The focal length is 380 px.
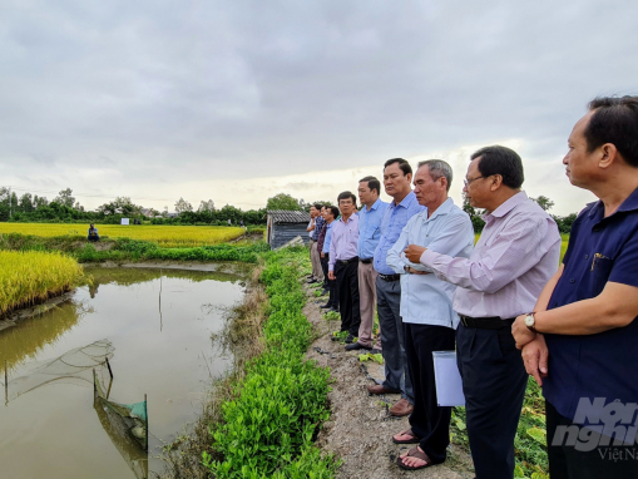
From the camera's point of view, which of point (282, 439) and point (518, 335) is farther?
point (282, 439)

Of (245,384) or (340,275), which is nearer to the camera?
(245,384)

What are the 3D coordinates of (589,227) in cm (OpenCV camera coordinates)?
(91, -4, 140)

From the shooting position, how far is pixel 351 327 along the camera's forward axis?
457 centimetres

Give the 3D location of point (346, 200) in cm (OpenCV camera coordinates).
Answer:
(33, -50, 491)

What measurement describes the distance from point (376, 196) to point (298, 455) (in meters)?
2.53

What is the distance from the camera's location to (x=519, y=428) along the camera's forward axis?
8.92 feet

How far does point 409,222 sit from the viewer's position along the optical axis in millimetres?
2706

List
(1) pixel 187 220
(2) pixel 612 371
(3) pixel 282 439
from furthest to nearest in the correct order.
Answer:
(1) pixel 187 220 → (3) pixel 282 439 → (2) pixel 612 371

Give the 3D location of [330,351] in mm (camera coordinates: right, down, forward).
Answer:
(112, 1322, 4505)

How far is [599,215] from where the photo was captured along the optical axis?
54.5 inches

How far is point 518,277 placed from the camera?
1759mm

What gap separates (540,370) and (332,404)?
7.46ft

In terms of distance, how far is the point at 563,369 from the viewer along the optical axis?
1349 millimetres

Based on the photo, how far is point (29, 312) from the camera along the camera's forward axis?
7.89 metres

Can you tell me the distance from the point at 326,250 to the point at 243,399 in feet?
12.1

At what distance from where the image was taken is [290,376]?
11.3 feet

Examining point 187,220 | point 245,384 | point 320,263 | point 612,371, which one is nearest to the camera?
point 612,371

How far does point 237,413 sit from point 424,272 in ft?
6.10

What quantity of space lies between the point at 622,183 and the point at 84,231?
26.1 metres

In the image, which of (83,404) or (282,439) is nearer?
(282,439)

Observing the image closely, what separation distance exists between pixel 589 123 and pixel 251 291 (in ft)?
33.7

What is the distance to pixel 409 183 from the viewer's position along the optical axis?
3.25m
